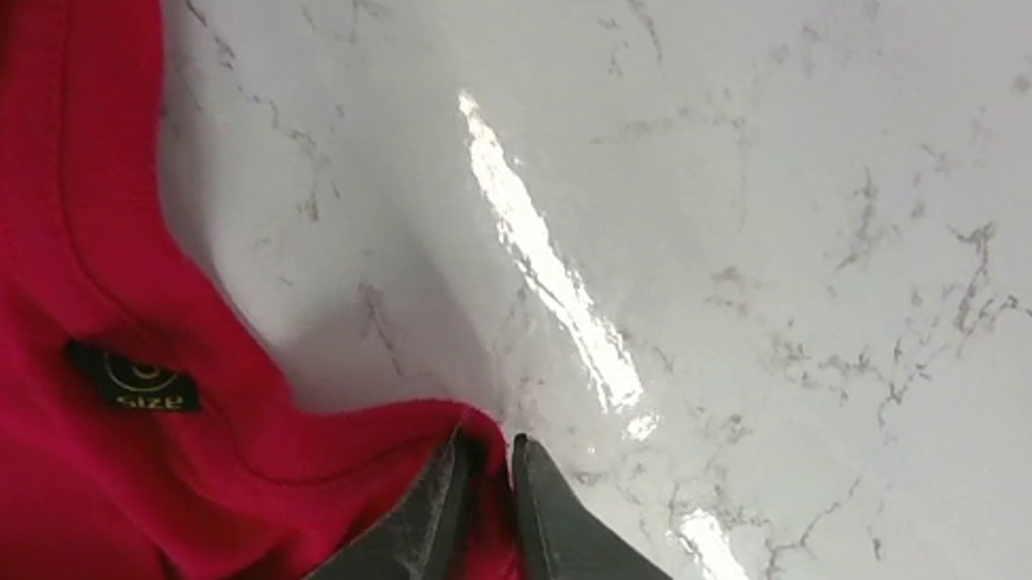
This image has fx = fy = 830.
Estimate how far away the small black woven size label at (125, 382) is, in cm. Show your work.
True size ≈ 2.1 cm
Edges: (80, 368), (199, 406)
Size in pixels = √((199 − 80)² + (406 − 368)²) = 125 px
Distance = focal length × true size ÷ size in pixels = 830 × 2.1 ÷ 125 = 13.9 cm
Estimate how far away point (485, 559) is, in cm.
16.8
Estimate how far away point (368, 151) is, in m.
0.144
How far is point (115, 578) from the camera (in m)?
0.159
